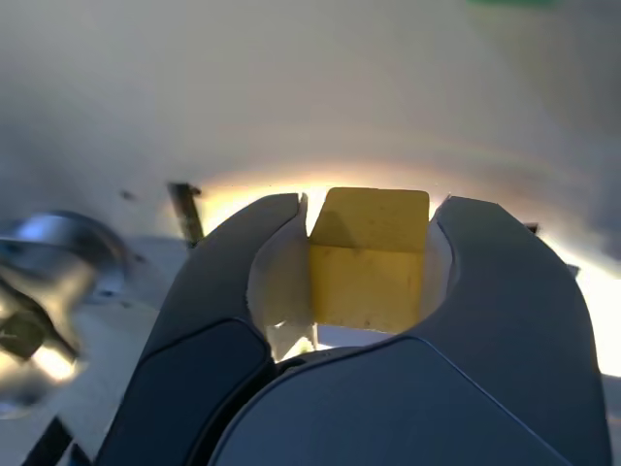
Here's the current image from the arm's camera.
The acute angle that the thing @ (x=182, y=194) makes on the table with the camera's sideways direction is 85 degrees.
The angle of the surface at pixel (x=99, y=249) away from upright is 50 degrees.
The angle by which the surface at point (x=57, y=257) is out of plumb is 4 degrees.
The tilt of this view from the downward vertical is 34 degrees.
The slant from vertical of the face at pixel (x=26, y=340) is 19 degrees.
